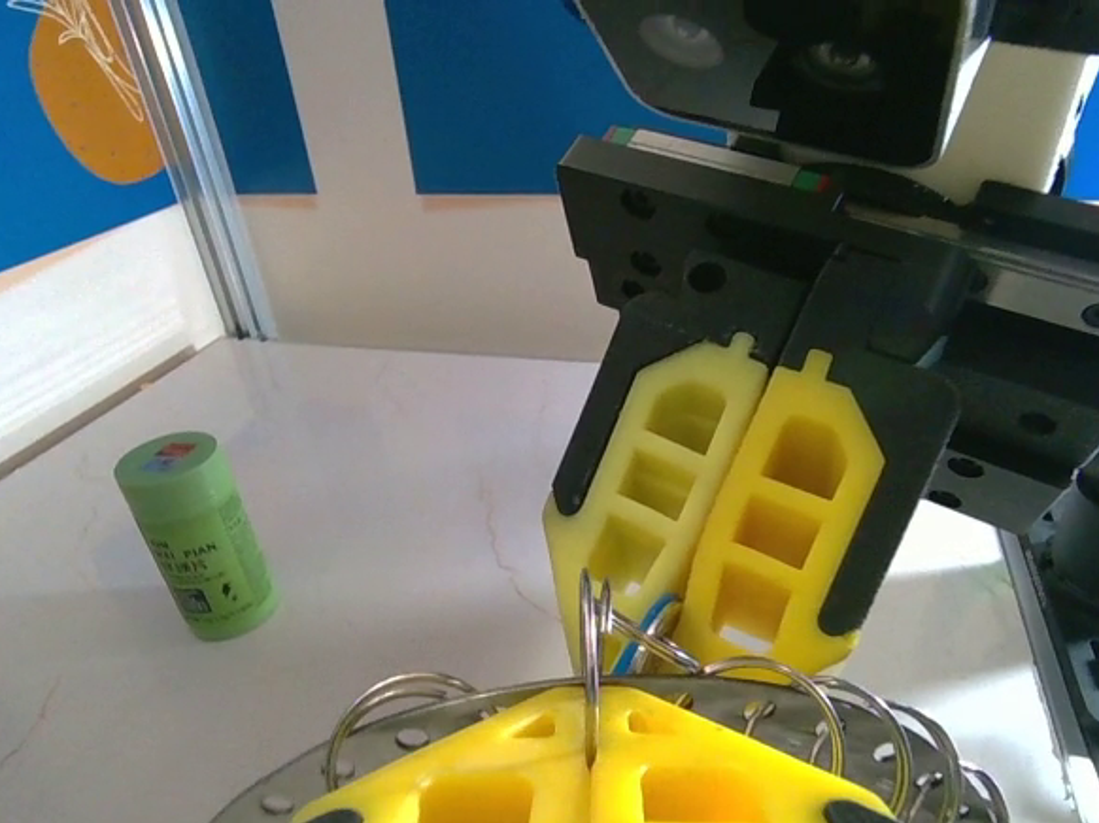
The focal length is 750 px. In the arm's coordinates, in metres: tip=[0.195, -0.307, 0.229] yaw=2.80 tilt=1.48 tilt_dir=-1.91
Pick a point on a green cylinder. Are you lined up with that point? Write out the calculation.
Green cylinder: pixel (174, 480)
Going straight down, the gripper lands: below the picture
Error right in the picture ≈ -0.208 m
Error up in the picture ≈ 0.235 m
Picture right, in the arm's axes = (cos(yaw), sin(yaw)) = (cos(2.80), sin(2.80)) = (-0.942, 0.335)
Picture up, in the arm's axes = (-sin(yaw), cos(yaw)) = (-0.335, -0.942)
Move = error right · picture right + error up · picture up = -0.208 · (-0.942, 0.335) + 0.235 · (-0.335, -0.942) = (0.117, -0.291) m
New position = tip + move = (0.195, -0.307) + (0.117, -0.291) = (0.312, -0.598) m
Distance to move = √(0.117² + (-0.291)²) = 0.314 m
Lined up (within 0.02 m)? 0.314 ≥ 0.02, so no
